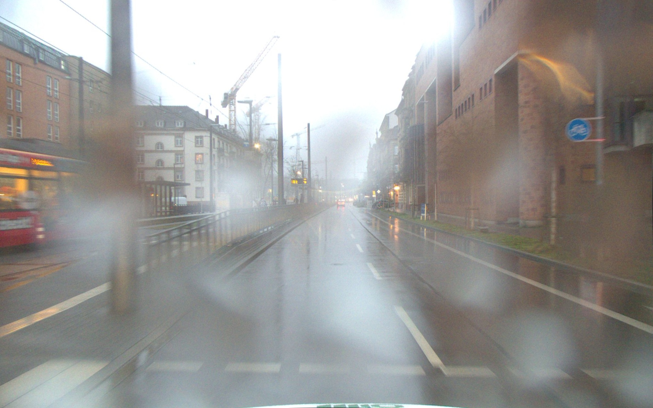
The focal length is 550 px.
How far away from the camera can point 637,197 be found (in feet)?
97.3

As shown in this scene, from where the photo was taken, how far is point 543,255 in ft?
52.8

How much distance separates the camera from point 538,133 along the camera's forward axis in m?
27.9

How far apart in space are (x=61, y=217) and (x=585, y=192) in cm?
2597

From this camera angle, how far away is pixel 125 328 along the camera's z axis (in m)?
6.72

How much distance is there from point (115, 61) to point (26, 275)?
37.3 feet

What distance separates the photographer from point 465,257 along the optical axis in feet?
85.9

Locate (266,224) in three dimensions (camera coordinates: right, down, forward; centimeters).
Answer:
(-263, 93, 2190)

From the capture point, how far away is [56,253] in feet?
55.9

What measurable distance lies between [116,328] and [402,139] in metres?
70.3

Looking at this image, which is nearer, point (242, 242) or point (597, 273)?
point (597, 273)

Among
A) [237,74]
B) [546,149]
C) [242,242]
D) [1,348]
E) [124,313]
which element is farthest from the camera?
[546,149]

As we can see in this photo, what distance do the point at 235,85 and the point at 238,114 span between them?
97cm

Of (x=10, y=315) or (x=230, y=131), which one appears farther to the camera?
(x=230, y=131)

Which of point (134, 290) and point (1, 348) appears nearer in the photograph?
point (1, 348)

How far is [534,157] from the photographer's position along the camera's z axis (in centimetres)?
2777

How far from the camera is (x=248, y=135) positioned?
64.5ft

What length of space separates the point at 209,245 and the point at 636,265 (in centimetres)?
1038

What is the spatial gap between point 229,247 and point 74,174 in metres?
8.37

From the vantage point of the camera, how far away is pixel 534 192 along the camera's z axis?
91.2 feet

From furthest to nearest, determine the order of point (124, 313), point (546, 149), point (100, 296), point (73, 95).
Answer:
point (73, 95) > point (546, 149) > point (100, 296) > point (124, 313)

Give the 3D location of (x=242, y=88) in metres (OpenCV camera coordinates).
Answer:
(-3.14, -3.77, 19.32)

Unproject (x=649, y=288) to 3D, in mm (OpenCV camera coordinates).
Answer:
(6018, 1592, 10415)
